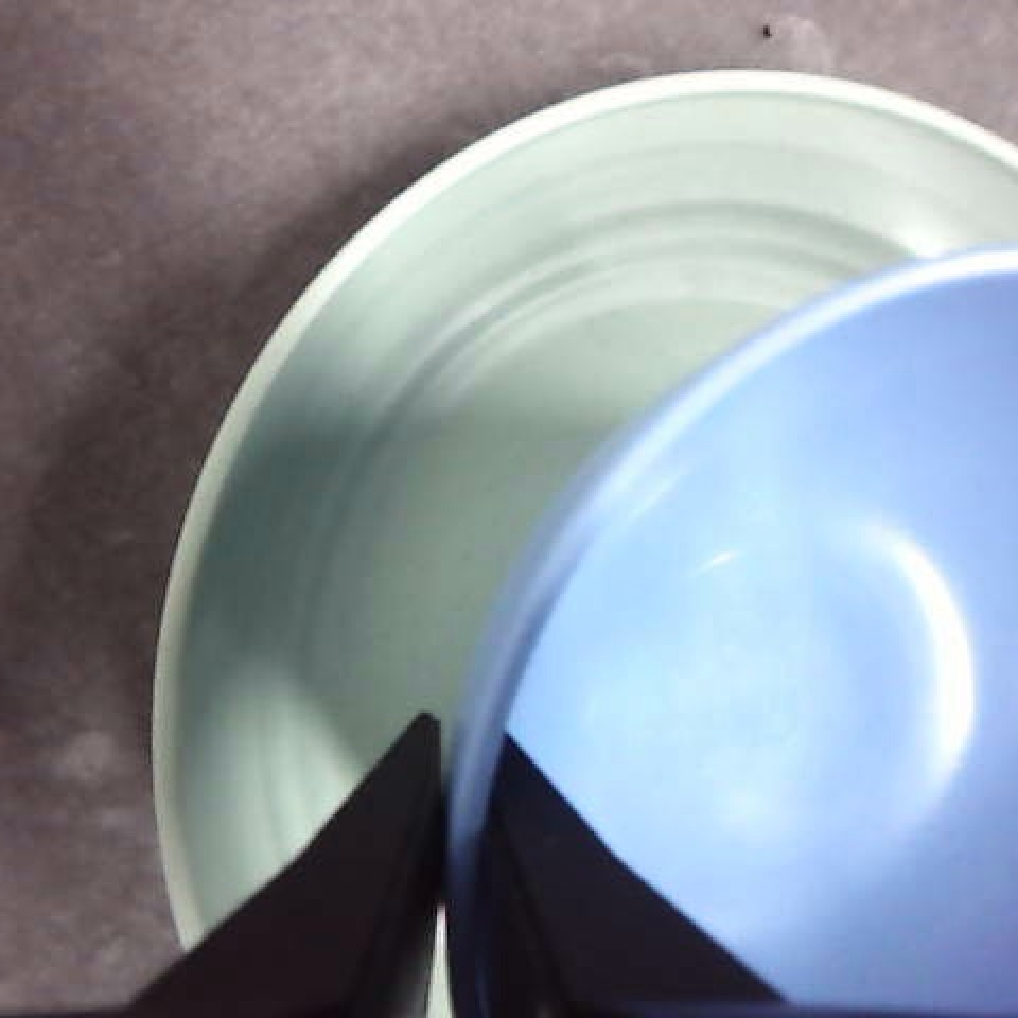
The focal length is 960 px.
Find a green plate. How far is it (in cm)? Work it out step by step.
Position in the image: (618, 234)
Opposite edges: (158, 673), (912, 102)
Size in pixels = √((912 - 158)² + (673 - 102)²) = 946 px
True size ≈ 15.5 cm
Depth = focal length × true size / size in pixels = 960 × 15.5 / 946 = 15.7 cm
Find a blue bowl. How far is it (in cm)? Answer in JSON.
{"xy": [802, 645], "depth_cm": 15.5}
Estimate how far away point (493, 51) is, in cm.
17.6
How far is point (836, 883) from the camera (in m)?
0.153
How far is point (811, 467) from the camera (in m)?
0.143
